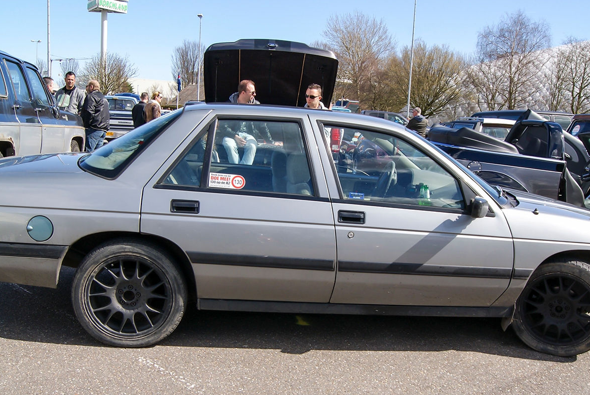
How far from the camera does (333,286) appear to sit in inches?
133

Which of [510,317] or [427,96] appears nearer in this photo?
[510,317]

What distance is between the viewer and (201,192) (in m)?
3.35

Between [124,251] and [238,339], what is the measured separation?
0.99 meters

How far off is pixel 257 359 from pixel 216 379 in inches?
13.9

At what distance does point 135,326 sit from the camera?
11.3 feet

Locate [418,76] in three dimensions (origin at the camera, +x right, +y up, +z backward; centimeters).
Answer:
(990, 968, -4182)

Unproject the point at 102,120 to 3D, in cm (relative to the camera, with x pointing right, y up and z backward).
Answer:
(-349, 140, -974)

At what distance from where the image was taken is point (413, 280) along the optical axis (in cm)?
340

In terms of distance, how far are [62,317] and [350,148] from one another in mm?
2410

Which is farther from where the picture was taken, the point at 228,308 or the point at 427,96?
the point at 427,96

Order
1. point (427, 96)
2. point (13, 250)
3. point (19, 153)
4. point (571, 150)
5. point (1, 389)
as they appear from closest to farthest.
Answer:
point (1, 389) < point (13, 250) < point (19, 153) < point (571, 150) < point (427, 96)

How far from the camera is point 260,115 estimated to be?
3.55 m

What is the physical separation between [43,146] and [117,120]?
1215cm

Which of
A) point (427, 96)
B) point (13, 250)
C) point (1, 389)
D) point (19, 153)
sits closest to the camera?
point (1, 389)

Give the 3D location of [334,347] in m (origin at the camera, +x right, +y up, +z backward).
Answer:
(0.28, -1.04, -3.60)

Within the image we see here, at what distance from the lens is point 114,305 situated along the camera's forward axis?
3.41 metres

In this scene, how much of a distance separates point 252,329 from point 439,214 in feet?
5.19

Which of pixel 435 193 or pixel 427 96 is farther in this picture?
pixel 427 96

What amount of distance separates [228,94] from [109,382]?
4816 millimetres

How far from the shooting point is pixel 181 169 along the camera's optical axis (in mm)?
3411

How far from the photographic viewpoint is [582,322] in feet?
11.9

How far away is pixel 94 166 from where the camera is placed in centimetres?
354
